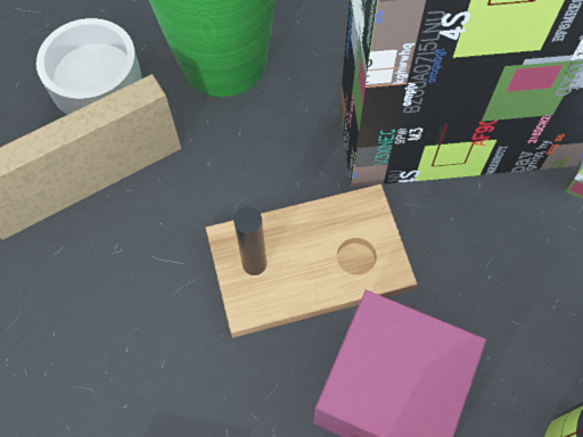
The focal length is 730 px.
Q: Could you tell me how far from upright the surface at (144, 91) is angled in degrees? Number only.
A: 90
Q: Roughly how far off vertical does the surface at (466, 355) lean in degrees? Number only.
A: 90
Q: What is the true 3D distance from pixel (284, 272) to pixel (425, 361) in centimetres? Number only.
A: 11.0
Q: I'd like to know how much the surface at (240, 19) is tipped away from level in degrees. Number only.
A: 85
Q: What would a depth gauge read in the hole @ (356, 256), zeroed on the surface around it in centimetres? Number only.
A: 1.0
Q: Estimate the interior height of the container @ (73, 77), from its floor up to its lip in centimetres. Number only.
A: 2.2
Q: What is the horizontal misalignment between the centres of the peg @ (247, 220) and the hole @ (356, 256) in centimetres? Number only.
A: 6.5
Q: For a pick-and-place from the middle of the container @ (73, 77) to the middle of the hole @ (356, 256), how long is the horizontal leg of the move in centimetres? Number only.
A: 23.4
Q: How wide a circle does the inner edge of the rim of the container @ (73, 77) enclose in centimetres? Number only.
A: 5.8
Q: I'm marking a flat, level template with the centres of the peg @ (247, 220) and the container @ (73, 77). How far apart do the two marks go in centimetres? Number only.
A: 19.1
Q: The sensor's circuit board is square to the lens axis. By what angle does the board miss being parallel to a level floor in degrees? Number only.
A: 24
